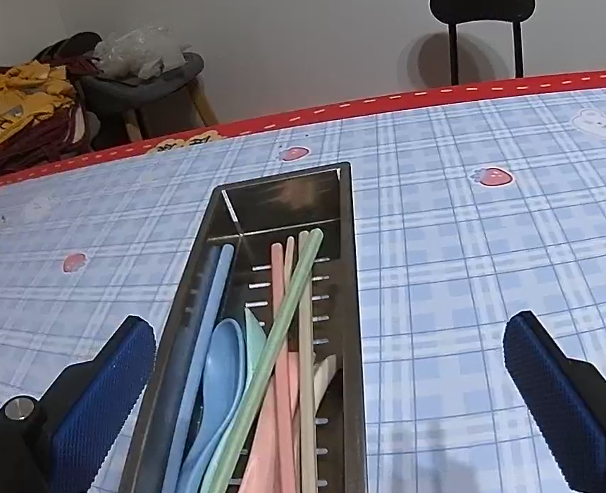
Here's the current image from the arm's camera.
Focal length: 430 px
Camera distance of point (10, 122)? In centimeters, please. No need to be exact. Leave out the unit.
74
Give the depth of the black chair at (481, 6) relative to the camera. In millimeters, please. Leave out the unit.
804
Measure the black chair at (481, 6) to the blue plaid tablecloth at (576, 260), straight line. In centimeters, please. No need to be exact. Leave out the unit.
83
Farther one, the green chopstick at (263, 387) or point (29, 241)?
point (29, 241)
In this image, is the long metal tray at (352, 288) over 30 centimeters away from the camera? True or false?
False.
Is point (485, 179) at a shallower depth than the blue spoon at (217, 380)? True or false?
False.
